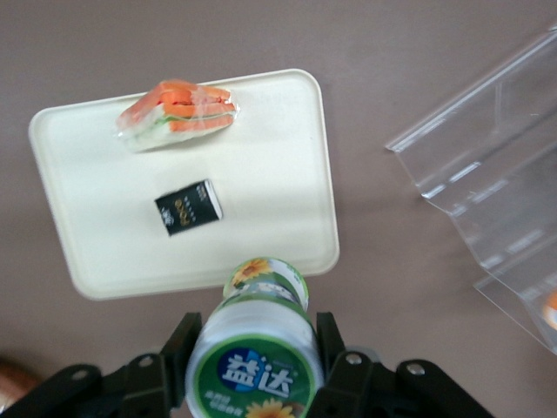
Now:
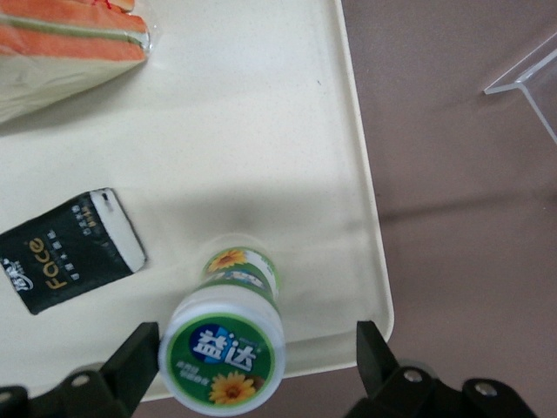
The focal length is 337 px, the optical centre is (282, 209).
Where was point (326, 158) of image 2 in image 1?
[312, 173]
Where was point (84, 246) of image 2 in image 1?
[200, 205]
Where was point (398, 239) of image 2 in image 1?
[343, 213]
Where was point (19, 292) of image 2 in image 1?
[166, 224]
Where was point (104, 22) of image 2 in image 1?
[221, 109]
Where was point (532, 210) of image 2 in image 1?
[407, 204]
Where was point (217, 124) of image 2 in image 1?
[262, 153]
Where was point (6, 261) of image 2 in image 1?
[163, 209]
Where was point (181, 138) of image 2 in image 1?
[245, 158]
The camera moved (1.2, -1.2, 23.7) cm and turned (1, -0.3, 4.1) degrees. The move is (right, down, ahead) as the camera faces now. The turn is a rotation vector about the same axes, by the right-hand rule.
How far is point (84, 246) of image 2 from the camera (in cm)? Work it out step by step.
Match in image 1: (200, 205)
Lens distortion: small
With the camera's turn undone = (200, 205) rotated by (-1, 0.3, -4.1) degrees = (202, 217)
Parallax in x = 202 - 84 = 118 px
Pixels from centre = 202 - 282 = -80 px
Depth = (focal length * move right - pixels from centre * move ahead) / parallax = (337 * 1.2 - (-80) * 23.7) / 118 = (404.4 - (-1896)) / 118 = 2300.4 / 118 = 19.5 cm
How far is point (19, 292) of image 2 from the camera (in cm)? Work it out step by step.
Match in image 1: (166, 224)
Lens distortion: small
With the camera's turn undone = (166, 224) rotated by (-1, 0.3, -4.1) degrees = (169, 238)
Parallax in x = 169 - 19 = 150 px
Pixels from centre = 169 - 282 = -113 px
Depth = (focal length * move right - pixels from centre * move ahead) / parallax = (337 * 1.2 - (-113) * 23.7) / 150 = (404.4 - (-2678.1)) / 150 = 3082.5 / 150 = 20.6 cm
